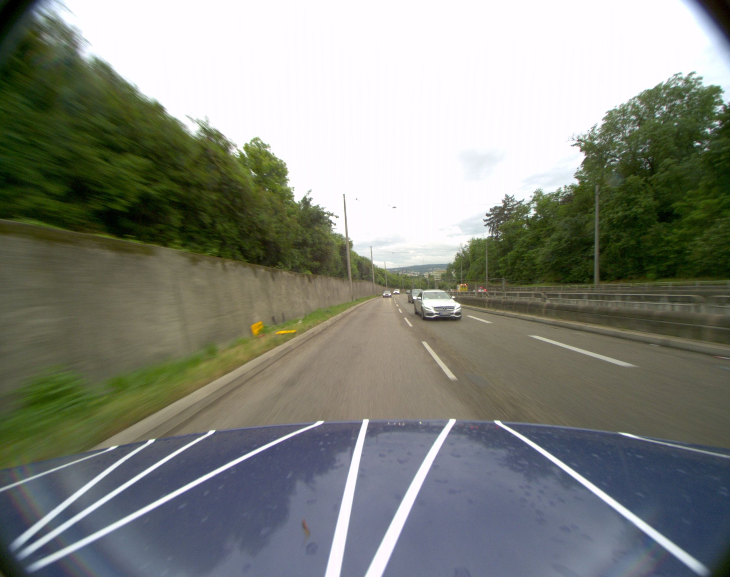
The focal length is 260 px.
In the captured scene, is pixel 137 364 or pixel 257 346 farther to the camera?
pixel 257 346

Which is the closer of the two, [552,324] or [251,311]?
[251,311]

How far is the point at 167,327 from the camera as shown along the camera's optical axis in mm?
4773

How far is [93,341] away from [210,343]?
7.70 feet

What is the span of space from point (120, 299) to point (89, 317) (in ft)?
1.63

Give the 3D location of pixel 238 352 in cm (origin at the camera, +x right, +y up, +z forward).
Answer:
(-312, -148, 623)

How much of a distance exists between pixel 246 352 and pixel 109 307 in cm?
264

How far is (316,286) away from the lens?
49.9 ft

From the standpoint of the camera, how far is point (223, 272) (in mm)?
6689

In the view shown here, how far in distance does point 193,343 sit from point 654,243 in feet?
117

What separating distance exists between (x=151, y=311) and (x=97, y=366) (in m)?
1.17

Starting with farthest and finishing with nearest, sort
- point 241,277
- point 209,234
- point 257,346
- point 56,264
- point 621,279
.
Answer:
1. point 621,279
2. point 209,234
3. point 241,277
4. point 257,346
5. point 56,264

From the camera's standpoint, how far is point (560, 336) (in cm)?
852

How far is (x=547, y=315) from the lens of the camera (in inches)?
424

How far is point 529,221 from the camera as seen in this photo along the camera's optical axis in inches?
2149

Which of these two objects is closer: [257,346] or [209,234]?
[257,346]

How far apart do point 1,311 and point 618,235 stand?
38.4 meters

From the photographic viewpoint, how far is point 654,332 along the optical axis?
6.75 metres

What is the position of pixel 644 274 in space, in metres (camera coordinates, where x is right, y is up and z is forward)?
(27.64, 1.69, 25.49)

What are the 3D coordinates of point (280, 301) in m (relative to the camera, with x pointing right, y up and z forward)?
(-3.34, -0.39, 9.92)

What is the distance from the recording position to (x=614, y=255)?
92.0 ft

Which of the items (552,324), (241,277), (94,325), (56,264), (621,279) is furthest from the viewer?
(621,279)

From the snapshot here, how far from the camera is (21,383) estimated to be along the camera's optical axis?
9.23ft
